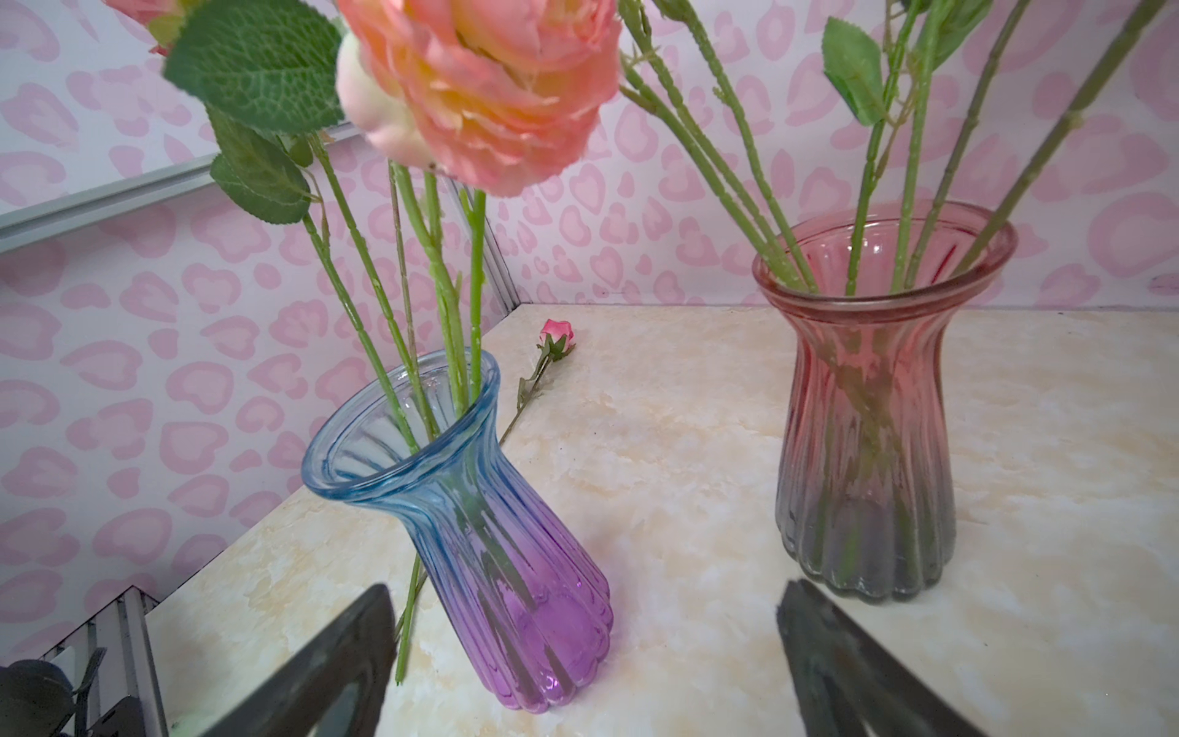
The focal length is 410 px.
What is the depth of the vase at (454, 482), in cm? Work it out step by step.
Real size: about 22.5 cm
Edges: (368, 385), (605, 653)
Apparent size = sqrt((605 - 368)^2 + (653 - 385)^2) = 358 px
Distance from the camera = focal length * real size / apparent size = 410 * 22.5 / 358 = 25.8 cm
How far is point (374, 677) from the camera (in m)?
0.09
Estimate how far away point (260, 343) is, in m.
0.63
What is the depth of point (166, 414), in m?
0.56
